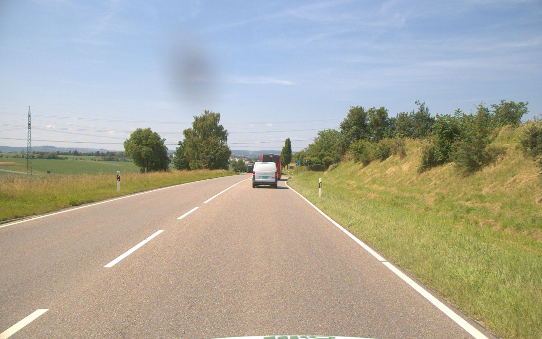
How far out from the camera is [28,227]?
35.1 feet

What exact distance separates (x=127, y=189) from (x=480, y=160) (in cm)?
1765

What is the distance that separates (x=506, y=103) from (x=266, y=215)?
214ft

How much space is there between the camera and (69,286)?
5.77m

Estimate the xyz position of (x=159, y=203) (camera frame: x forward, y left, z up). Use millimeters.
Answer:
(17824, 4516, -1365)

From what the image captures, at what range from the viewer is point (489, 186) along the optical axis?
16441mm

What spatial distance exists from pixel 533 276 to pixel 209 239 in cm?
595

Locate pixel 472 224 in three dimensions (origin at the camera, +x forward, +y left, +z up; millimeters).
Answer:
(13360, -5782, -1599)

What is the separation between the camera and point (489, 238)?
9482mm

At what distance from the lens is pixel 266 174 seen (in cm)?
3287

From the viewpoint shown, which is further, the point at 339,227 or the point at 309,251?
the point at 339,227

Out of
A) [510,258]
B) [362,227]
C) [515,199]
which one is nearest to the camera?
[510,258]

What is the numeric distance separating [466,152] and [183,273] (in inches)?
630

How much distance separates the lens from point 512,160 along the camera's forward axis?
17640 mm

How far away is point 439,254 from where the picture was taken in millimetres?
7047

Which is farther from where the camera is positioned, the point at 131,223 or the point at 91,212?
the point at 91,212

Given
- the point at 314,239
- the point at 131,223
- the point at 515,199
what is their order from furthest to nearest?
the point at 515,199 → the point at 131,223 → the point at 314,239

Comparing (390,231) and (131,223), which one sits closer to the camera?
(390,231)

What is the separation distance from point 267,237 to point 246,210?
580 centimetres

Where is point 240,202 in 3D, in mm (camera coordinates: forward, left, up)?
(18828, 1443, -1429)

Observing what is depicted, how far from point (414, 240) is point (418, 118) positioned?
7355 centimetres

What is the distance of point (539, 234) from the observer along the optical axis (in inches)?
420

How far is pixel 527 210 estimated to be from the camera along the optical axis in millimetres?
12264
